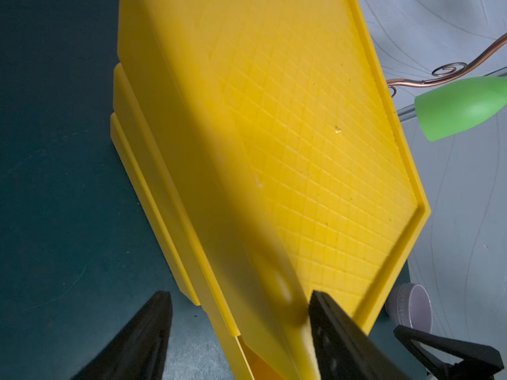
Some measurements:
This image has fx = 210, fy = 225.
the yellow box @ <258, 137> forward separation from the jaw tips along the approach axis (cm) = 3.6
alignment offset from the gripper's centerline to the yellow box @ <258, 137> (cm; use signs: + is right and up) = [0.7, 6.1]
